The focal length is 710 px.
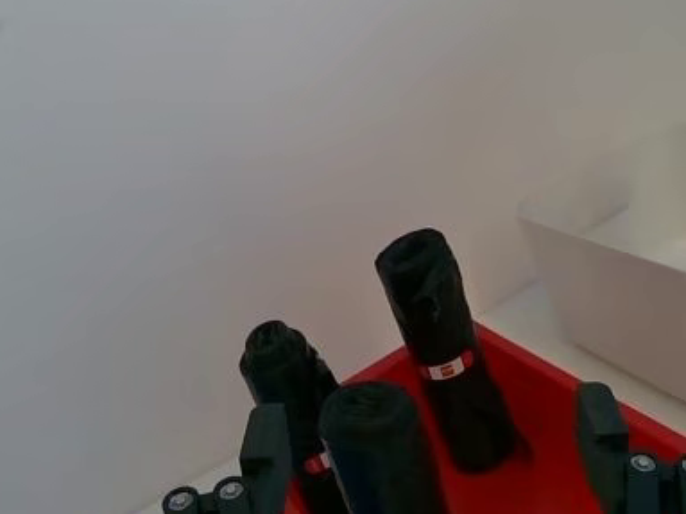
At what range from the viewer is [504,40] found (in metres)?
0.567

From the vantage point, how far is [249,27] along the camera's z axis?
483 mm

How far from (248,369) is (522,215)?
10.61 inches

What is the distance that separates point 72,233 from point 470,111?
0.315m

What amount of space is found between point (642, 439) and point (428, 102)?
305 mm

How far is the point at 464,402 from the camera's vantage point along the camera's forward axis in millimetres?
432

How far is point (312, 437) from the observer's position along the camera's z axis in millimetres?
380

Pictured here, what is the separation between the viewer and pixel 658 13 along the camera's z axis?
2.055 feet

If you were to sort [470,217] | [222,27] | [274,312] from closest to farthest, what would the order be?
1. [222,27]
2. [274,312]
3. [470,217]

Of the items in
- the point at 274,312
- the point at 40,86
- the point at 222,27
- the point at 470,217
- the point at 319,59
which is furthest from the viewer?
the point at 470,217

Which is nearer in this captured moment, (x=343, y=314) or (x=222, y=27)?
(x=222, y=27)

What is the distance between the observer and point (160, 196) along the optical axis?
0.490 metres

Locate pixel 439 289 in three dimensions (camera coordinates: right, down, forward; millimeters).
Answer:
(54, 18, 394)

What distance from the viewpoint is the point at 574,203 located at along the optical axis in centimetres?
56.2

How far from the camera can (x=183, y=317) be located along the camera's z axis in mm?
521

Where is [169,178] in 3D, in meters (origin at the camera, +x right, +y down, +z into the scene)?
(-0.118, -0.054, 0.490)

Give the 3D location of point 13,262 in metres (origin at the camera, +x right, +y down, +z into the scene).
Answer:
(-0.207, 0.002, 0.465)

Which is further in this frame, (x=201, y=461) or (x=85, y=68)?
(x=201, y=461)

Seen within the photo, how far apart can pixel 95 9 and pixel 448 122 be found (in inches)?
10.84

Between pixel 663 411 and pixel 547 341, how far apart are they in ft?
0.402

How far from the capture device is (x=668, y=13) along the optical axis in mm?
631

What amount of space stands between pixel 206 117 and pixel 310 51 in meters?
0.089

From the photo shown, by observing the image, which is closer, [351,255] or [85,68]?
[85,68]
